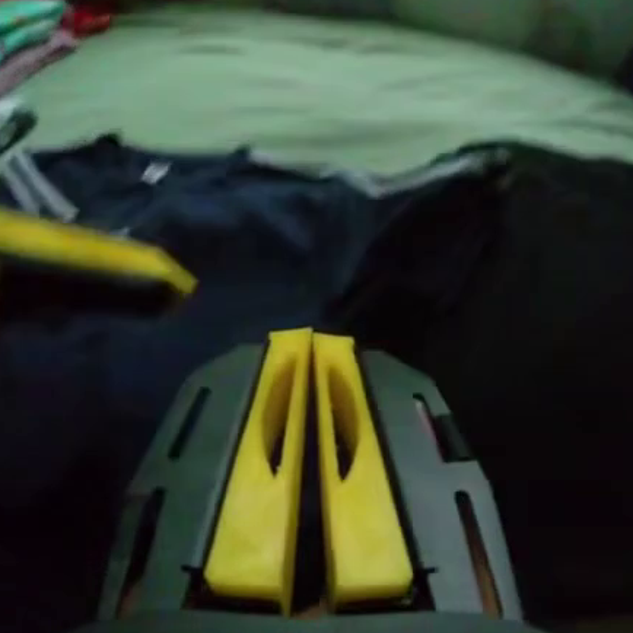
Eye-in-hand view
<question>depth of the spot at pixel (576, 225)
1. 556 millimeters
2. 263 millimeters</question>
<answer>2</answer>
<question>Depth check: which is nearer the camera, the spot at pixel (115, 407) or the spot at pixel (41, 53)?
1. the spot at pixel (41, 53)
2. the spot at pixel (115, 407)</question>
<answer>2</answer>
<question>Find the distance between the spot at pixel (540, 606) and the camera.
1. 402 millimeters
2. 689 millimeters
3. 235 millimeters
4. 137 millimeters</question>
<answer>4</answer>
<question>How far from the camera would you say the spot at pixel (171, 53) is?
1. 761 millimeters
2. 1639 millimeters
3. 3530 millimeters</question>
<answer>1</answer>
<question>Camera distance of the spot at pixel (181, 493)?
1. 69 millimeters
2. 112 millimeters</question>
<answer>1</answer>
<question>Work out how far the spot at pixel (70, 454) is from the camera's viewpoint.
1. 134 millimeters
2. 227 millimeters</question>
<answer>2</answer>
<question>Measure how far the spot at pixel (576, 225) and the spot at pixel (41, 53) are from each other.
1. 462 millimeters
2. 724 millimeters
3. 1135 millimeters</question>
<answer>3</answer>
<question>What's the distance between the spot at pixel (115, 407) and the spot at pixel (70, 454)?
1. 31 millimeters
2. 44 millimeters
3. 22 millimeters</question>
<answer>2</answer>
